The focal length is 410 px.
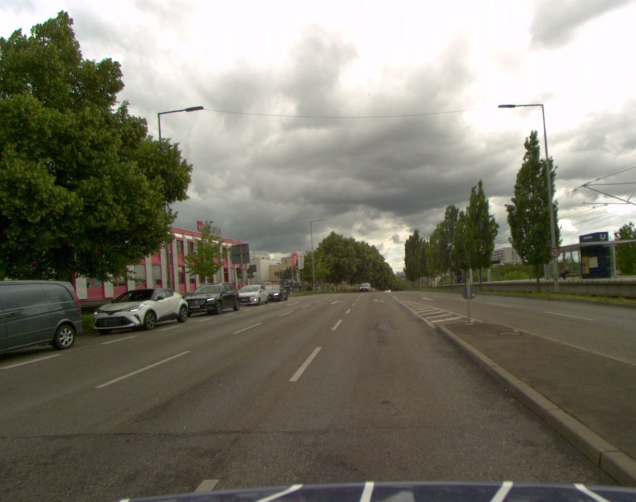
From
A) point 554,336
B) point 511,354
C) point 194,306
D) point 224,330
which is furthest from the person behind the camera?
point 194,306

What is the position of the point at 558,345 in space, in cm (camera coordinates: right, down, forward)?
(538, 210, 833)

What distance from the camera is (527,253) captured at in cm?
2420

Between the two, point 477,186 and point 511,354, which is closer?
point 511,354

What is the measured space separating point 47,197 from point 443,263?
4012 cm

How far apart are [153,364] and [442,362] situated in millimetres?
5948

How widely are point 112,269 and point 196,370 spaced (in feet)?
41.0

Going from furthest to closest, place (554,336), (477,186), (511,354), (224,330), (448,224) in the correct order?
(448,224)
(477,186)
(224,330)
(554,336)
(511,354)

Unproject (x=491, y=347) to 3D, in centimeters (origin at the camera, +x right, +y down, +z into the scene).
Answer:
(358, 198, 785)

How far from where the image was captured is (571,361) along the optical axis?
245 inches

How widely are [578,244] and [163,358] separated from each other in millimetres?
29612

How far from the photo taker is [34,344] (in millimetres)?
10454

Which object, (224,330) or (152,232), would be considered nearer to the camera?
(224,330)

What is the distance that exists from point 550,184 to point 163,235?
20930 mm

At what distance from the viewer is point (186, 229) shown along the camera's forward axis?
48.4m

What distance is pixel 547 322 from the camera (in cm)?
1206

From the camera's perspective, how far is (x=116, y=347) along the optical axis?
11.7 m

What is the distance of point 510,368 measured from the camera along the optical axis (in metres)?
6.03

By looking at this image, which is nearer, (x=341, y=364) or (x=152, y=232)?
(x=341, y=364)

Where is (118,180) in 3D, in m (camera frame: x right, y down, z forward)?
(-6.91, -2.44, 15.87)

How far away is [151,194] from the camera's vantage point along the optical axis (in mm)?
16353

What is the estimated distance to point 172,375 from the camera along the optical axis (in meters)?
7.78

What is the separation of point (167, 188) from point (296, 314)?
798 centimetres
